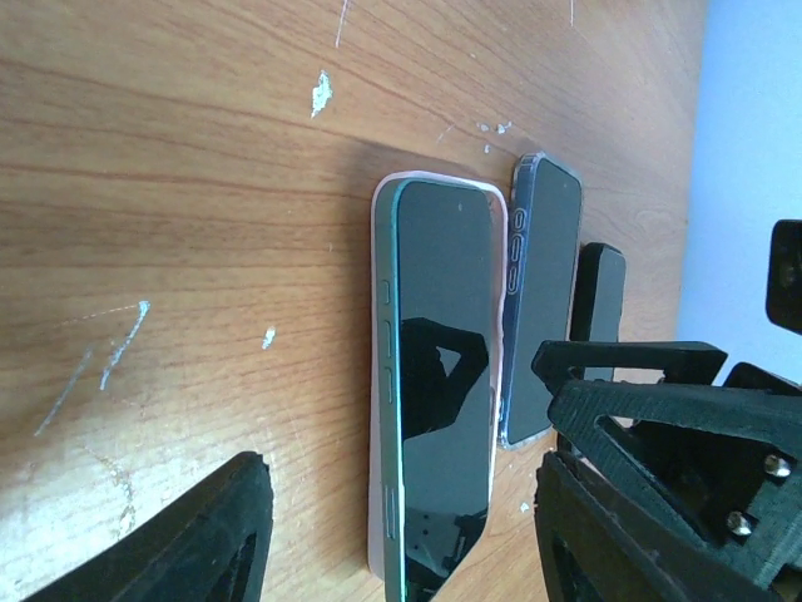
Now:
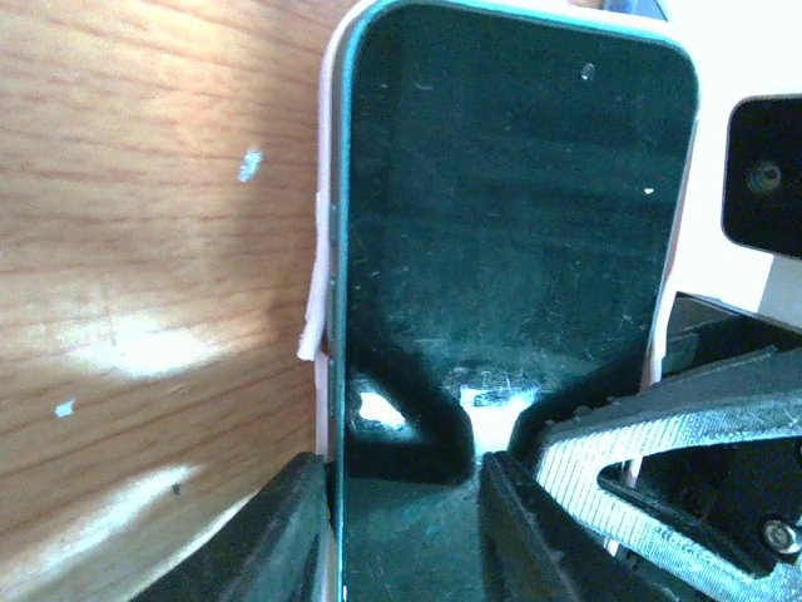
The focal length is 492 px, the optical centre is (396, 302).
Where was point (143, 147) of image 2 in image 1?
[212, 341]
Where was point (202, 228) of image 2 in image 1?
[241, 380]
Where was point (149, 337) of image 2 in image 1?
[211, 448]
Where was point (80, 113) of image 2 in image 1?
[183, 331]
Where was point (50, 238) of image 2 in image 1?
[166, 398]
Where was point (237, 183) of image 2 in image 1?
[261, 350]
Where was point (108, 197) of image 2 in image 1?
[194, 372]
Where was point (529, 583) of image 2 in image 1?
on the gripper
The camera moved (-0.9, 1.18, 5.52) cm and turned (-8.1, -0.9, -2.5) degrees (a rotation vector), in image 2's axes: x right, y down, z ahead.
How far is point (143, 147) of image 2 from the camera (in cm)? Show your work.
In image 1: (212, 341)
Lens distortion: small
Corrected for the turn = (212, 341) rotated by (8.1, 0.9, 2.5) degrees = (221, 263)
Parallax in y = 263 - 147 = 116 px
Pixels from centre = 263 - 302 = -39 px
Depth = (focal length × move down - pixels from centre × move ahead) / parallax = (492 × 1.18 - (-39) × 5.52) / 116 = (580.56 - (-215.28)) / 116 = 795.84 / 116 = 6.9 cm
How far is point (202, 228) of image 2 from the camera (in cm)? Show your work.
In image 1: (241, 380)
Lens distortion: small
Corrected for the turn = (241, 380) rotated by (8.1, 0.9, 2.5) degrees = (249, 303)
Parallax in y = 303 - 228 = 75 px
Pixels from centre = 303 - 302 = 1 px
Depth = (focal length × move down - pixels from centre × move ahead) / parallax = (492 × 1.18 - 1 × 5.52) / 75 = (580.56 - 5.52) / 75 = 575.04 / 75 = 7.7 cm
